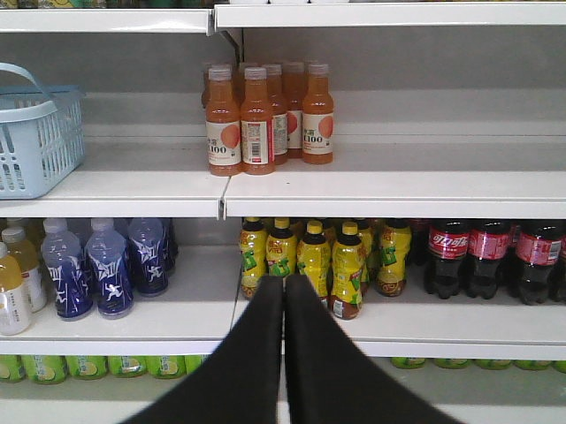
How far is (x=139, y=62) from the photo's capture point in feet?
3.261

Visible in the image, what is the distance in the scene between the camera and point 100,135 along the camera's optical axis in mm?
1052

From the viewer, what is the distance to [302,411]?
6.5 centimetres

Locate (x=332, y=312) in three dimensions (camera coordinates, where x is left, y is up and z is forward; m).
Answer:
(-0.106, -0.236, 0.910)

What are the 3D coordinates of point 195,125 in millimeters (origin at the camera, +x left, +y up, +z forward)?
(203, 173, 1041)

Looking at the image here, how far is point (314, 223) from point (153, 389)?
59.6cm

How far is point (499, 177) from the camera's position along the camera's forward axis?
2.671 feet

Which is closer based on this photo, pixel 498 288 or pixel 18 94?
pixel 18 94

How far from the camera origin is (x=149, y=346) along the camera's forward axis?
862 mm

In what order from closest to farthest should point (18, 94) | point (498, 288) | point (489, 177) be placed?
point (489, 177) → point (18, 94) → point (498, 288)

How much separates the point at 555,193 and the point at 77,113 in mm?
882

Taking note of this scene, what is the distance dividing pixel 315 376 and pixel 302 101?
0.849m

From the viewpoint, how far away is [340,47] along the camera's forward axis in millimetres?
972

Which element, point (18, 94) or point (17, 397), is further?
point (17, 397)

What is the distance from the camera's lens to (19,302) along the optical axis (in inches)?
33.78

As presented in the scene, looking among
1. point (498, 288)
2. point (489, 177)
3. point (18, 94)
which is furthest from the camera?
point (498, 288)

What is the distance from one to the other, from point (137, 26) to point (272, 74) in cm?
28.0

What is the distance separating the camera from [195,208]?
74.5 centimetres

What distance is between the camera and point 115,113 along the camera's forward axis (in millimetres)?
1036

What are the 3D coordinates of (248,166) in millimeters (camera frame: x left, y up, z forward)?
(62, 62, 842)

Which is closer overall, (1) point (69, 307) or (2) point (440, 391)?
(1) point (69, 307)

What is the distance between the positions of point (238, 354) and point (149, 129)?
1.032m

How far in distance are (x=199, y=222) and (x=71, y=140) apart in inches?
15.69
